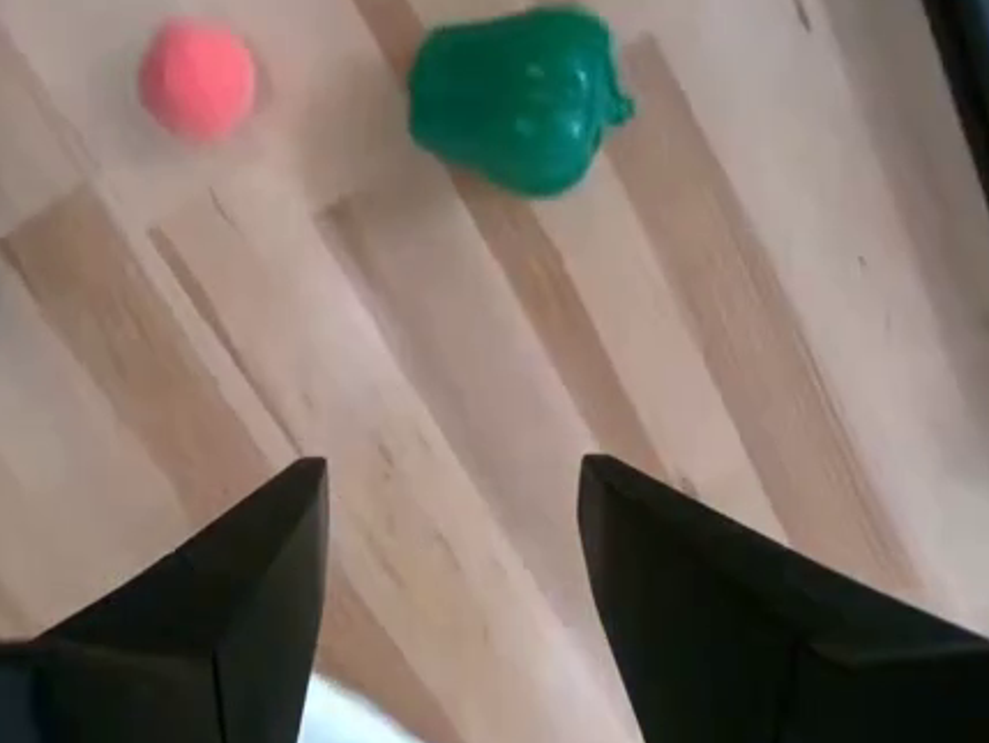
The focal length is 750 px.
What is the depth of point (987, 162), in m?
0.225
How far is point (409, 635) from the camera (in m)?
0.283
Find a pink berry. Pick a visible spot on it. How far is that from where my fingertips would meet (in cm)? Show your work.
Where the fingertips would meet: at (465, 487), depth ≈ 10.9 cm
Pink berry: at (194, 77), depth ≈ 19.8 cm
Ahead = object depth − fingertip depth = 19.8 − 10.9 = 8.9 cm
Right of the fingertips ≈ -6.3 cm
Down from the fingertips ≈ -9.4 cm
Straight-line distance = √(ahead² + right² + down²) = √(8.9² + (-6.3)² + (-9.4)²) = 14.4 cm
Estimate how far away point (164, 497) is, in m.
0.263
